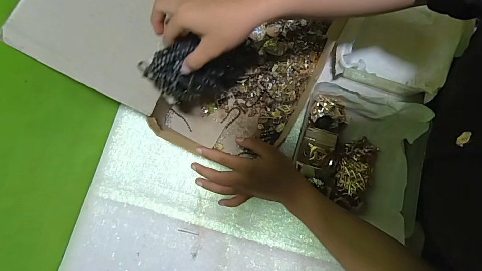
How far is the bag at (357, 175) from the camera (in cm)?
49.3
